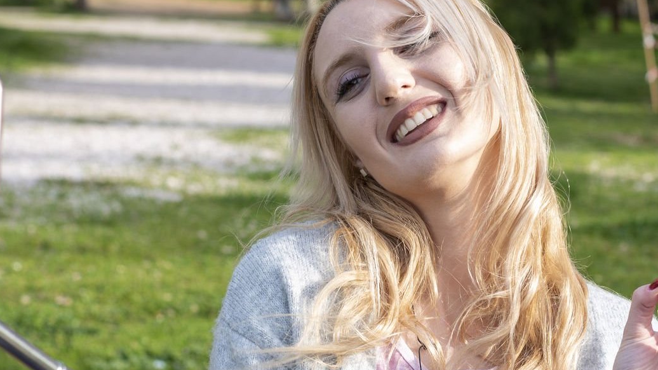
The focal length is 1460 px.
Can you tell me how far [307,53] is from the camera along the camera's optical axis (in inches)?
86.6

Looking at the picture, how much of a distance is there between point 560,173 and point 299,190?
54 centimetres

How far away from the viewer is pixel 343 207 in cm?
219

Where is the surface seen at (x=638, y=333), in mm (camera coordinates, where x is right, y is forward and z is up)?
(409, 1916, -196)

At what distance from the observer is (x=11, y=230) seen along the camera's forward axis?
9.22 metres

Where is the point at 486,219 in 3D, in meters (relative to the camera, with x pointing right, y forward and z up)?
(0.23, 2.16, -0.05)

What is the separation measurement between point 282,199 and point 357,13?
7.91 meters

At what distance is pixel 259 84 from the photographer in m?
20.8

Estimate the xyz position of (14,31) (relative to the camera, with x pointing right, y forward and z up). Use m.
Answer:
(-5.91, 27.73, 2.88)

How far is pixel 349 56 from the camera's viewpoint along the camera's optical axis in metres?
2.10

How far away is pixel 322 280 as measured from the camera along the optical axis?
6.79ft

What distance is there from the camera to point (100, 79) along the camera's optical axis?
20.6 m

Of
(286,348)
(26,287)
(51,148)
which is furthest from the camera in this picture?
(51,148)

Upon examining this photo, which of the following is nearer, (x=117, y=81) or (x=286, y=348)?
(x=286, y=348)

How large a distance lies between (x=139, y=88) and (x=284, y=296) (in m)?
17.8

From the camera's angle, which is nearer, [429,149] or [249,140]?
[429,149]

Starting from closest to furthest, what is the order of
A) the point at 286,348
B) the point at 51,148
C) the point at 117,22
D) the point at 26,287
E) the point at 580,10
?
the point at 286,348
the point at 26,287
the point at 51,148
the point at 580,10
the point at 117,22

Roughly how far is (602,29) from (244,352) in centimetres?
3381

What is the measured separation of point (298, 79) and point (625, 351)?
2.16 feet

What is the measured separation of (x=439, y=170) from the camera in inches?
81.5

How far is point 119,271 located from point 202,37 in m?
22.6

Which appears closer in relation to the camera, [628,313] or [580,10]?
[628,313]

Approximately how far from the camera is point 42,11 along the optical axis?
37.1 metres
